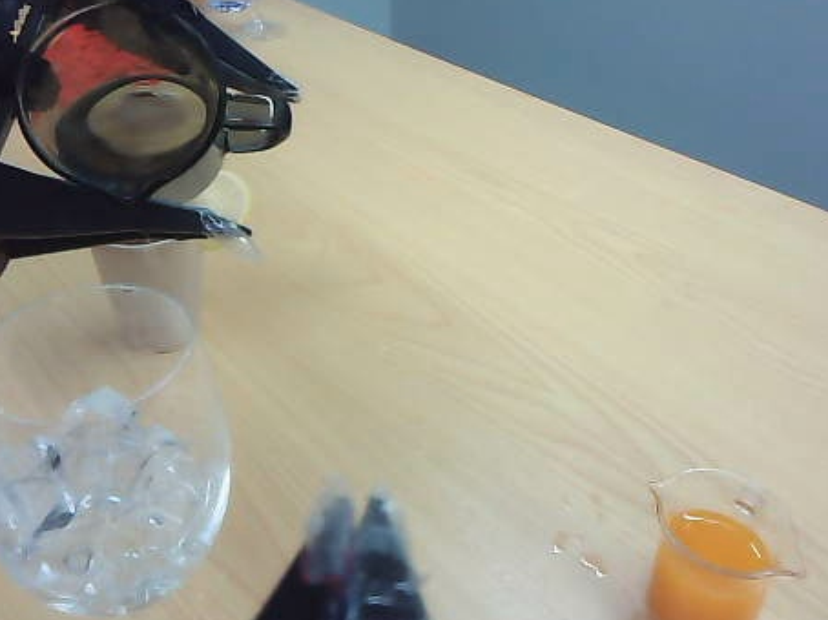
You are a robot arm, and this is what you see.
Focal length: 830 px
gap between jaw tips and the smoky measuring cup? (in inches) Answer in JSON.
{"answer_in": 7.8}
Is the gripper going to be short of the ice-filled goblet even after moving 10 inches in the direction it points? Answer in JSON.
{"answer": false}
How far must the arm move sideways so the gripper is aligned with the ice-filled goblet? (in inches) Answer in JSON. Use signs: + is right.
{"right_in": -3.8}
